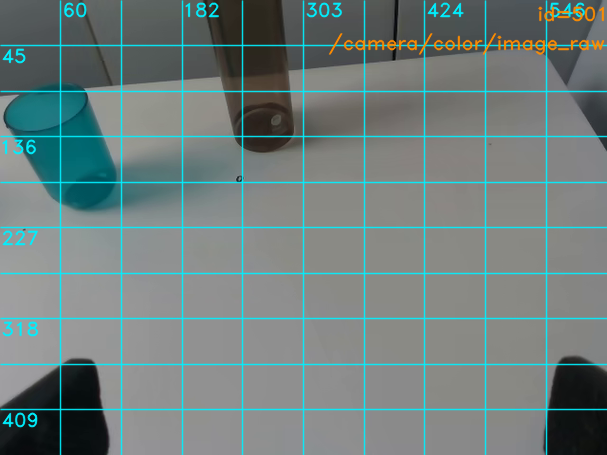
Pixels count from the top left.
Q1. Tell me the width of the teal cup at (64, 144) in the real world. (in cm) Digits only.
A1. 5.3

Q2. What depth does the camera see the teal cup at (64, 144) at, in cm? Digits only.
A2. 40.1

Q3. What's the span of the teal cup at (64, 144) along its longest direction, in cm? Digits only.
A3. 9.2

